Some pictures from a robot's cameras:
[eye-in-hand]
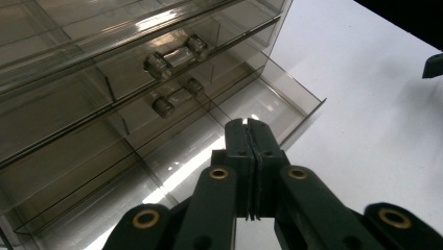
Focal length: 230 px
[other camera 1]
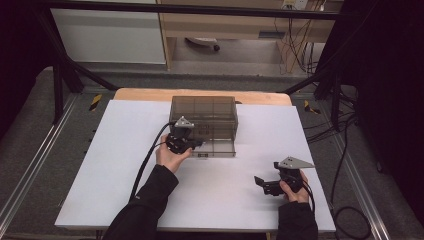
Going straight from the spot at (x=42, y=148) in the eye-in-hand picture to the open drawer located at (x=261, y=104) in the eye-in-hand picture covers 17.3 cm.
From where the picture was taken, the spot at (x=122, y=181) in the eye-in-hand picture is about 16.1 cm away.
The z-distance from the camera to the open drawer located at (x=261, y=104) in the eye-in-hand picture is 22.2 cm.
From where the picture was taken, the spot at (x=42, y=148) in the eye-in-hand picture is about 9.7 cm away.
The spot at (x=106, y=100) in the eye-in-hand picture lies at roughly 10.7 cm from the camera.
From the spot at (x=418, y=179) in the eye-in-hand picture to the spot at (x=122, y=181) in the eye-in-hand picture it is 25.6 cm.
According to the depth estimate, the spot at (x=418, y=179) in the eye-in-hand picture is 20.7 cm from the camera.
